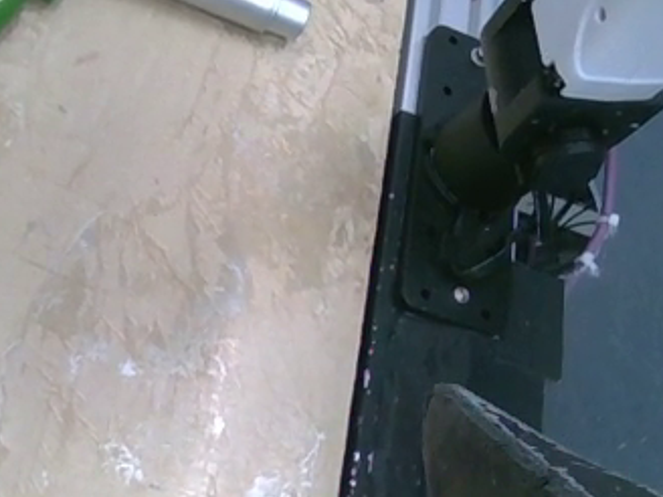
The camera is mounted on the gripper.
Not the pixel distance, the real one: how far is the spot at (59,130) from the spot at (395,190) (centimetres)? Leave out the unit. 20
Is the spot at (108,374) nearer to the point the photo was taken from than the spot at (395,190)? Yes
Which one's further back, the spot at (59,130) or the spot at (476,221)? spot at (476,221)
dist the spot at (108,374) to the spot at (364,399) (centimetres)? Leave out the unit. 14
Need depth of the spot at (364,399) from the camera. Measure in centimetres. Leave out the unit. 48
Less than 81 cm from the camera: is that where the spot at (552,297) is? Yes
